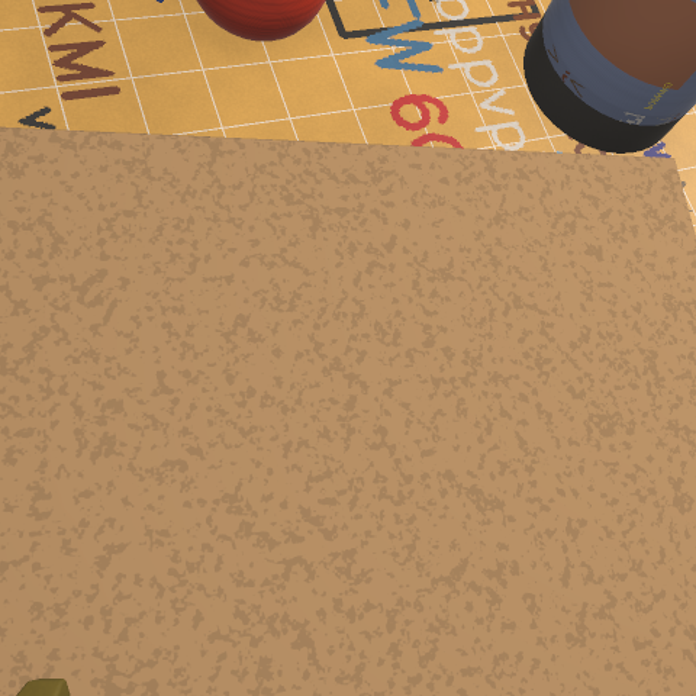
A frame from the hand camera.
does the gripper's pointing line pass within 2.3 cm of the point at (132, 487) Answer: nope
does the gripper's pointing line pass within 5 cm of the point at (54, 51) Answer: nope
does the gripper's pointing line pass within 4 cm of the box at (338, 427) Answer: yep
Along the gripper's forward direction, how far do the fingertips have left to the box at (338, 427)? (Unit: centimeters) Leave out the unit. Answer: 5.9
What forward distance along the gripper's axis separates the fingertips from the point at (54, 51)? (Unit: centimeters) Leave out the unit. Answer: 14.3
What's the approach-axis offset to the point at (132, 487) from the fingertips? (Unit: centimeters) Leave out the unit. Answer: 4.0
